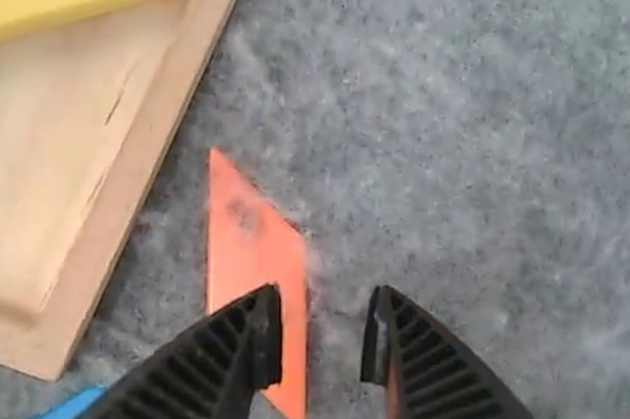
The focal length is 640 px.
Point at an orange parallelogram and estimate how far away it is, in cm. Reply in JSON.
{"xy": [252, 262], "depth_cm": 16.1}
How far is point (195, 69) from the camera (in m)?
0.169
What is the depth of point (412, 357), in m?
0.112
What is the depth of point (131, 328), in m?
0.164
